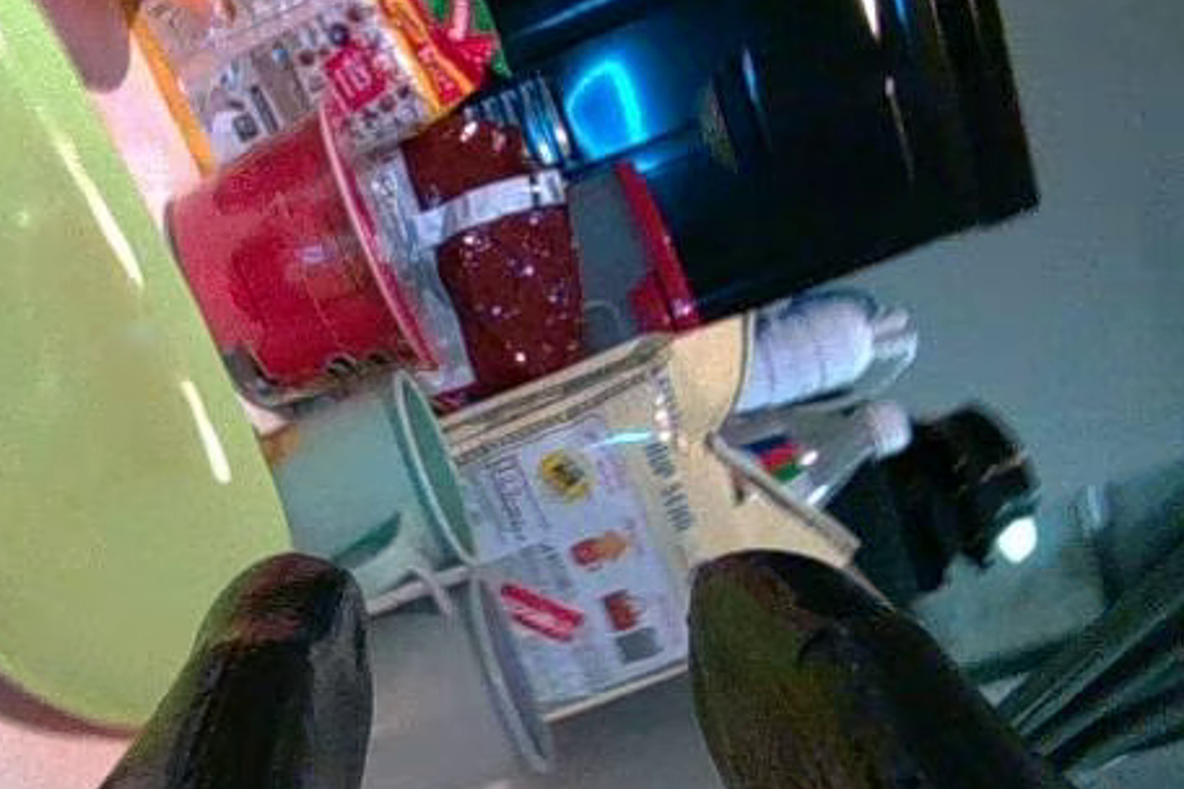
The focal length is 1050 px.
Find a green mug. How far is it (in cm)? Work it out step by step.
Location: (367, 476)
Endpoints: (336, 402), (404, 582)
Size in pixels = √((404 - 336)² + (582 - 402)²) = 192 px
True size ≈ 7.5 cm
Depth = focal length × true size / size in pixels = 1050 × 7.5 / 192 = 41.0 cm
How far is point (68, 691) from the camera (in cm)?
21.4
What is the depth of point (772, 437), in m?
0.565
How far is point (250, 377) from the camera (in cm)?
45.7
